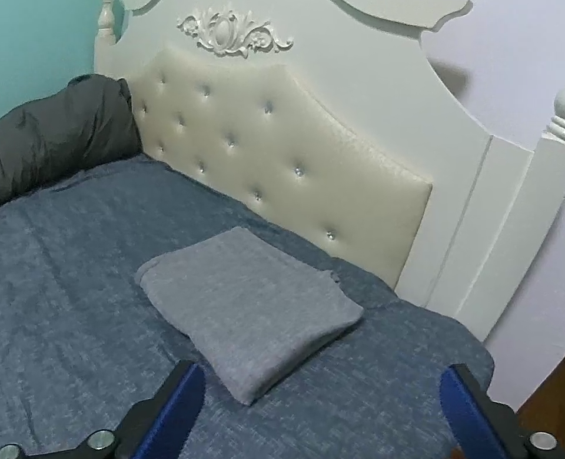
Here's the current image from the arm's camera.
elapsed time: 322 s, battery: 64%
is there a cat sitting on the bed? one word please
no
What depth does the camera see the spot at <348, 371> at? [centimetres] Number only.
46.3
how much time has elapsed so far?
322 seconds have elapsed so far.
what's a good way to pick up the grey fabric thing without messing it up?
grip all the layers and lift gently
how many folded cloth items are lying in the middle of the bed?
just one
